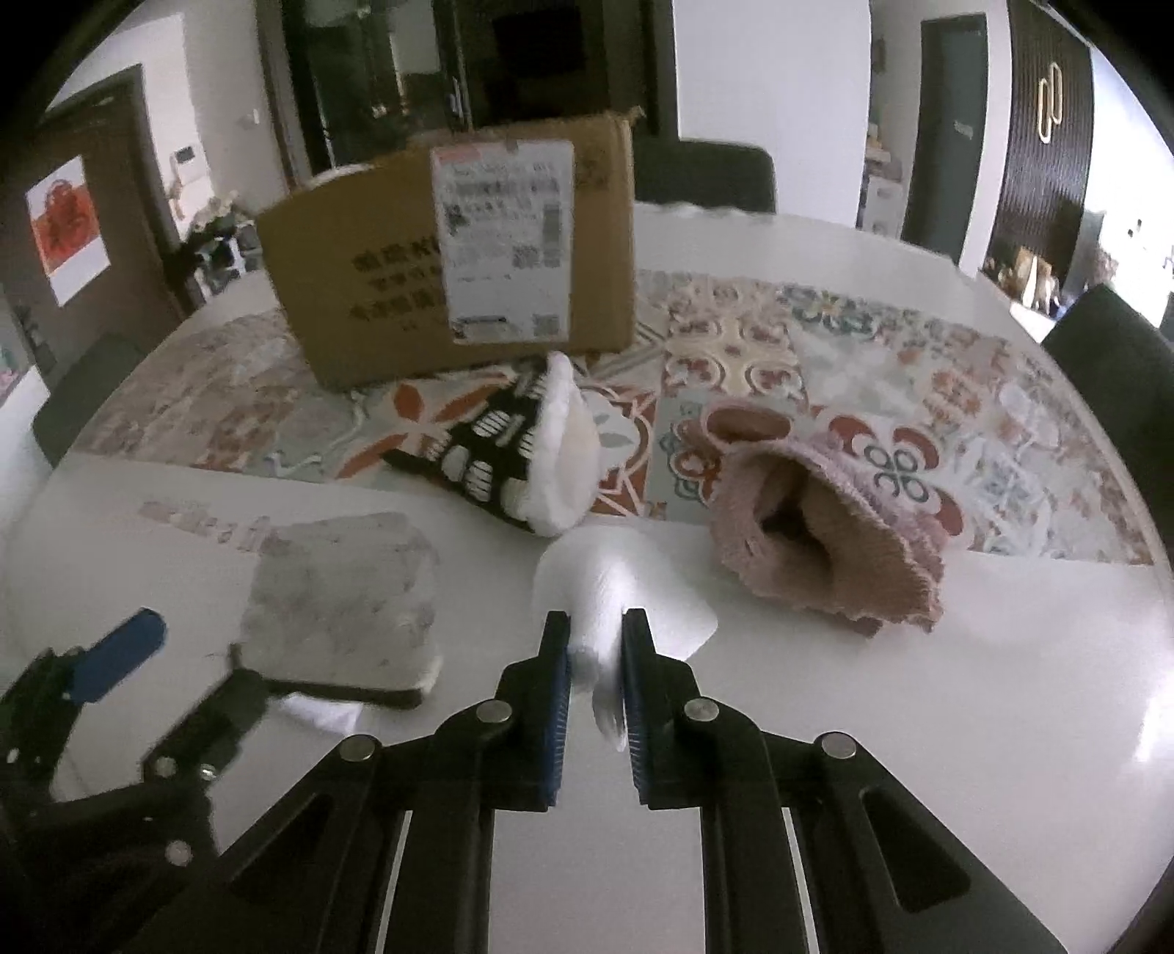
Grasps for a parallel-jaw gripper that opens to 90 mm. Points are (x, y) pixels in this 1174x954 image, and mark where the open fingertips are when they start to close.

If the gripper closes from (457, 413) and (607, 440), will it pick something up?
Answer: Yes

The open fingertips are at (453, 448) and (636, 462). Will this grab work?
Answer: No

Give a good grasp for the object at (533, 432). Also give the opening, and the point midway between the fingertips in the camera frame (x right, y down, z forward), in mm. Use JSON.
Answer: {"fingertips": [[453, 511], [605, 405]], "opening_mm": 89, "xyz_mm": [-26, -23, 199]}

